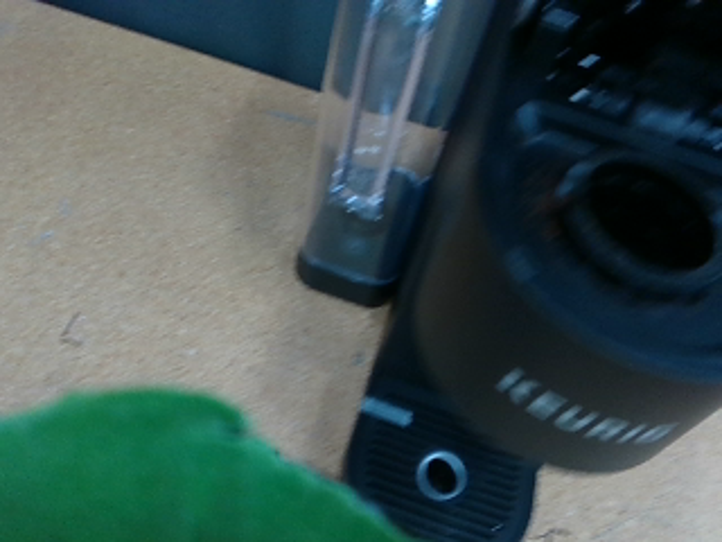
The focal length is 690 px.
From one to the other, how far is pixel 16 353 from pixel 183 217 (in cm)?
15.0

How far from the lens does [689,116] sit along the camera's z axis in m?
0.250

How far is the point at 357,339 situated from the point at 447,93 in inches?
7.90

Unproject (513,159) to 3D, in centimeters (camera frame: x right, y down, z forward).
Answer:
(4.8, -3.8, 23.6)

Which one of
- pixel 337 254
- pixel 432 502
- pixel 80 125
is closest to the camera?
pixel 432 502

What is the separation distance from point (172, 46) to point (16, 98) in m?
0.144

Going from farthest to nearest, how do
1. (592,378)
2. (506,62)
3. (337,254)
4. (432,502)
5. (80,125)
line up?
(80,125) → (337,254) → (432,502) → (506,62) → (592,378)

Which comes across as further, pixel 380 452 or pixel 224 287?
pixel 224 287

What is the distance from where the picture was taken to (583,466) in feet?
0.807

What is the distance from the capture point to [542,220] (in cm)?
22.7

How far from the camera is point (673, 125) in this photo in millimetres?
250

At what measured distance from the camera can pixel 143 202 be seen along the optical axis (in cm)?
52.8

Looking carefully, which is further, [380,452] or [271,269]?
[271,269]

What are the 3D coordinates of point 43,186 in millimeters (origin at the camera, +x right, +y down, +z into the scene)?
(-245, -63, 519)

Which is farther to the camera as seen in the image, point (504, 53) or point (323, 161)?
point (323, 161)

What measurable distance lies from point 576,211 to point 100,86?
49.0 cm

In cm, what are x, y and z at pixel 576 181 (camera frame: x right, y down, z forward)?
(6.9, -3.0, 23.3)

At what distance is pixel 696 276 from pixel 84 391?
0.360 m

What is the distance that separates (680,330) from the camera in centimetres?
21.1

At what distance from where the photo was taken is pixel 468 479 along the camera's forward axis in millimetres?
421

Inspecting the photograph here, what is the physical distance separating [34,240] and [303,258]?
189mm

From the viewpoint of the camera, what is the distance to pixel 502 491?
421 millimetres

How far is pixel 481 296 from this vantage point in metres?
0.220
